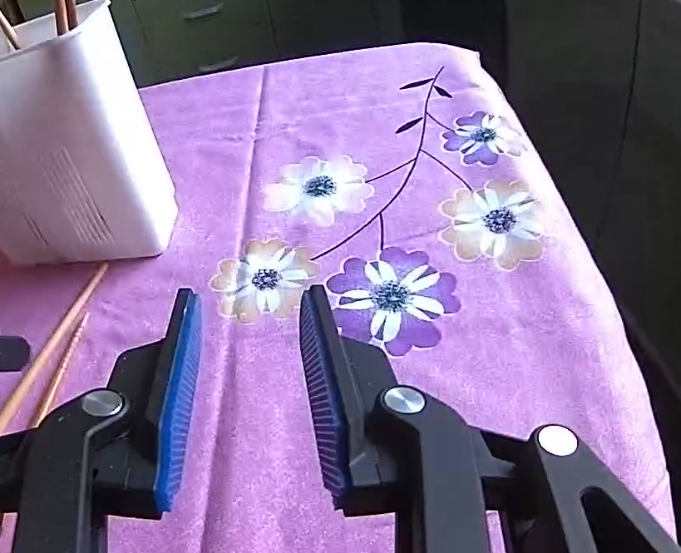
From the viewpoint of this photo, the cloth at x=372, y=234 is 30.7 cm away.
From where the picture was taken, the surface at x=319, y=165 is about 36.1 cm away.
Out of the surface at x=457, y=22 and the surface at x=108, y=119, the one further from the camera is the surface at x=457, y=22.
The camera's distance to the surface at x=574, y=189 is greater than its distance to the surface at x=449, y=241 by 71.0 cm.
